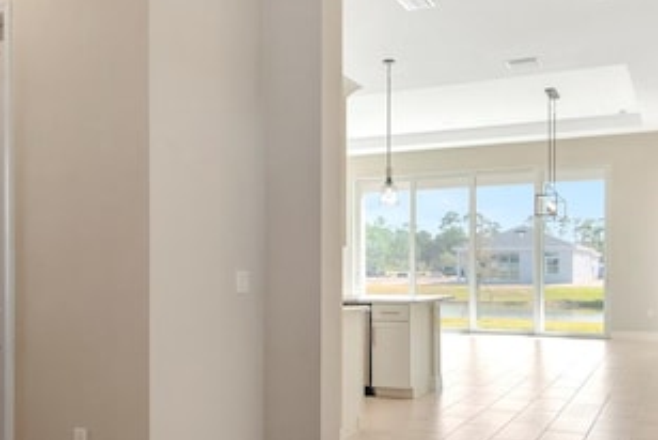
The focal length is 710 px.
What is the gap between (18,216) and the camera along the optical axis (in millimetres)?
3290

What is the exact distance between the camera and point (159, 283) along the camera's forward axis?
9.88 feet

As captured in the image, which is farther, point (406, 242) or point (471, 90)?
point (406, 242)

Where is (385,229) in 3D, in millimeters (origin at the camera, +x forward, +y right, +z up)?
(12833, 1022, -191)

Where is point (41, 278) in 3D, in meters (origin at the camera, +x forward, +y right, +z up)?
(3.21, -1.29, -0.27)

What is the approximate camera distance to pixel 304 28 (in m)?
3.65

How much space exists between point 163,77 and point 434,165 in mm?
9604

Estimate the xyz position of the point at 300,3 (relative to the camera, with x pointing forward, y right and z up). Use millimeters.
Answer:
(3672, -144, 1087)

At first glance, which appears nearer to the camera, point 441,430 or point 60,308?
point 60,308

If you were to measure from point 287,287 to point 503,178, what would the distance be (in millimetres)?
8825

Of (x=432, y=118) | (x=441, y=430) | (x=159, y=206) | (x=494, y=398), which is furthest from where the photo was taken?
(x=432, y=118)

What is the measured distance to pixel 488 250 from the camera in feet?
38.9

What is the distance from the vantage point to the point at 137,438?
9.63 feet

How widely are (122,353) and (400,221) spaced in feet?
32.6

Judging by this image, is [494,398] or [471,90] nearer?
[494,398]

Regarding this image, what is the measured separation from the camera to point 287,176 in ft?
12.0

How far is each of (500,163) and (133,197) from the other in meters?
9.61

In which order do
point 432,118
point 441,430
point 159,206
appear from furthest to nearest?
point 432,118, point 441,430, point 159,206

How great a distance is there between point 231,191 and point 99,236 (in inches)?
27.5

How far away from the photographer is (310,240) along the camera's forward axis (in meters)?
3.59

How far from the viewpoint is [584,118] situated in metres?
10.5

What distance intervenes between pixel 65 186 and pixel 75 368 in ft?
2.63

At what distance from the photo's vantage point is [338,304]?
12.4 ft
